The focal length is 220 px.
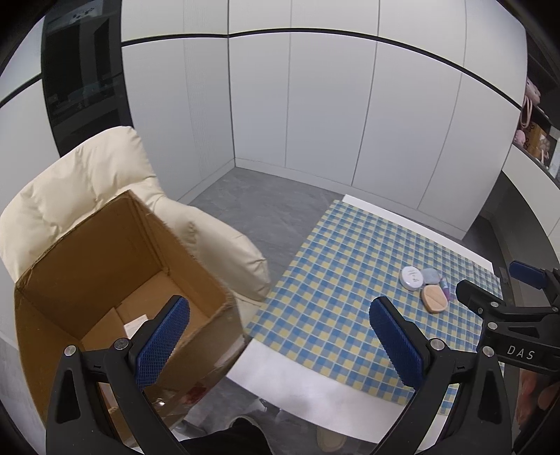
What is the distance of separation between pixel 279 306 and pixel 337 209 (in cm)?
30.7

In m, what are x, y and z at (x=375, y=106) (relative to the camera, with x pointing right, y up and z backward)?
(0.512, 0.692, -0.901)

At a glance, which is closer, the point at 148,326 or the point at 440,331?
the point at 148,326

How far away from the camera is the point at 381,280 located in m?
0.391

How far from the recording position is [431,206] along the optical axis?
1.104 metres

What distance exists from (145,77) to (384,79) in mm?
1148

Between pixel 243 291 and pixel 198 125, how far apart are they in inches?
43.89

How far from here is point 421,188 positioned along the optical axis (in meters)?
1.067

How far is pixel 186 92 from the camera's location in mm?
887

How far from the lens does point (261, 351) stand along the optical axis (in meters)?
0.299

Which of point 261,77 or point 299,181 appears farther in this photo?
point 299,181

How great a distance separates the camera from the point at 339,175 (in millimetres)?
1293

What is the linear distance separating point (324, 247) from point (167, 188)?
1.005m

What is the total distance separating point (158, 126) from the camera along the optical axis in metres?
0.843

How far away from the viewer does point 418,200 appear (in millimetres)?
1129

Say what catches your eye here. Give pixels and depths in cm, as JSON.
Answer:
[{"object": "bare table", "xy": [315, 391], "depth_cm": 25.3}]

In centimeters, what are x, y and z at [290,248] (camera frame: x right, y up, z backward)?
(5.8, -5.7, -105.7)

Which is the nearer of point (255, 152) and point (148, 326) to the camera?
point (148, 326)
